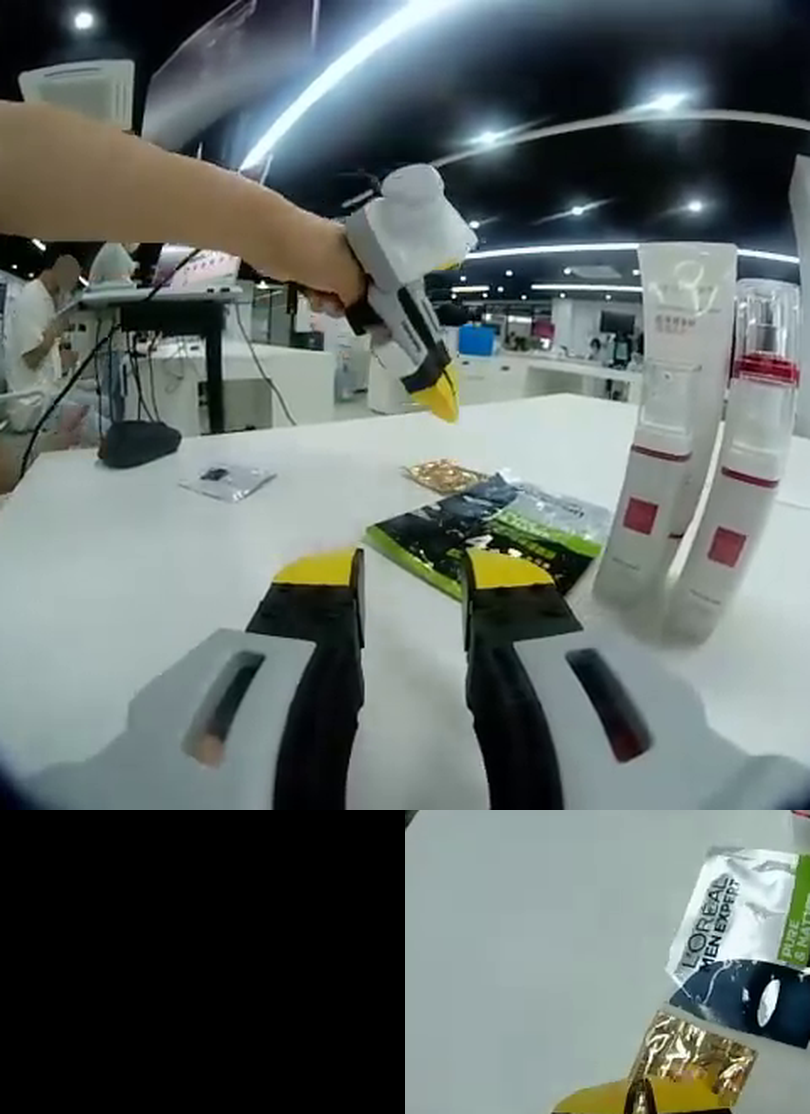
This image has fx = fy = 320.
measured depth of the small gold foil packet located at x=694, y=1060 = 160 mm
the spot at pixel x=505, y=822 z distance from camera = 338 mm
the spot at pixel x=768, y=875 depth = 170 mm
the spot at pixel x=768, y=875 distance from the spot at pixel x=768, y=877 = 1 mm
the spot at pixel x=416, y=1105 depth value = 259 mm
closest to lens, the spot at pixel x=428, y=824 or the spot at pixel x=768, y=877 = the spot at pixel x=768, y=877
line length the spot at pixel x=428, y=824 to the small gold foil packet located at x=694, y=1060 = 609 mm
